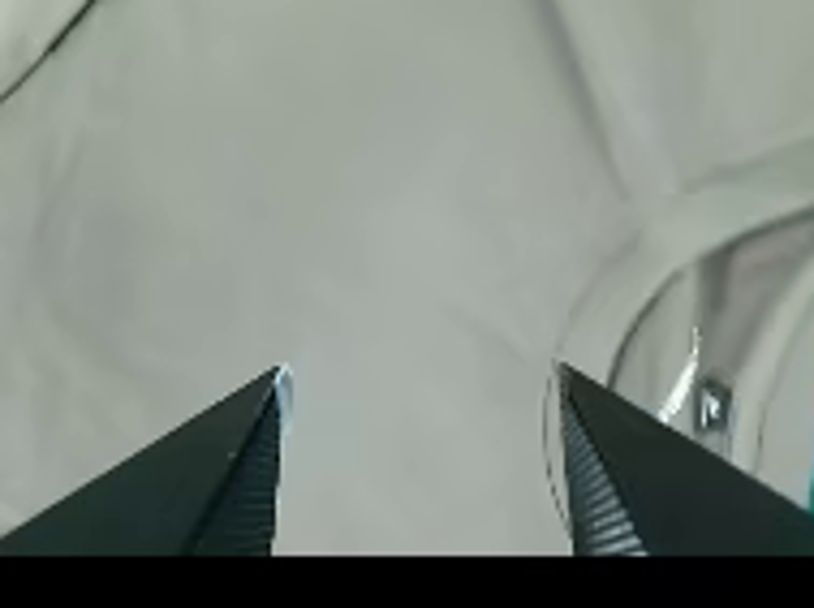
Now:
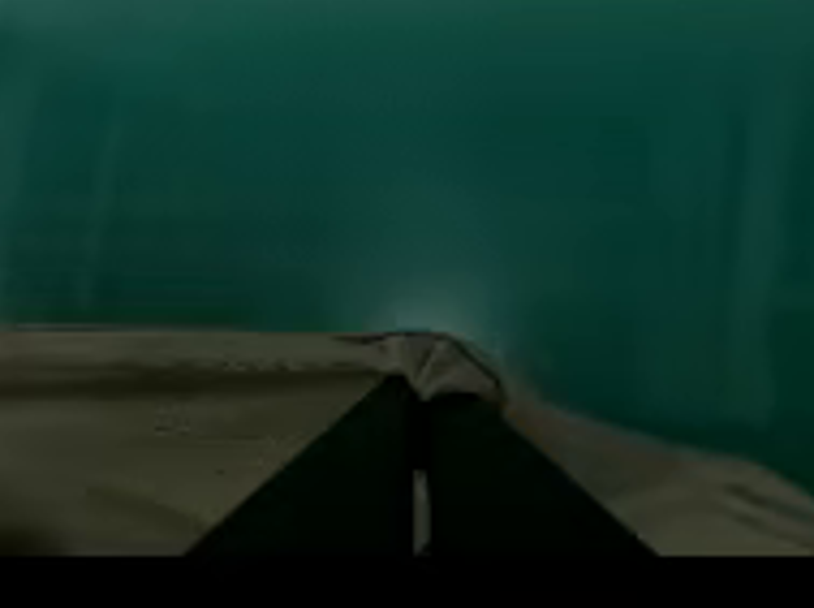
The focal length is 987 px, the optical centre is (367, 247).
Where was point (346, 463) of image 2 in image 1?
on the gripper
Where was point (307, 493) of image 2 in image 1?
on the gripper
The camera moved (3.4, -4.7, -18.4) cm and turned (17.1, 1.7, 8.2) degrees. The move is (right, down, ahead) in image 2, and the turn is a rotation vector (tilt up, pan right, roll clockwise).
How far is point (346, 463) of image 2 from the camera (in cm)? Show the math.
In image 1: it moves with the camera, so can't triangulate
Depth by eye ~ 12.6 cm
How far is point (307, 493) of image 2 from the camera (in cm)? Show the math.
In image 1: it moves with the camera, so can't triangulate
Depth by eye ~ 11.6 cm
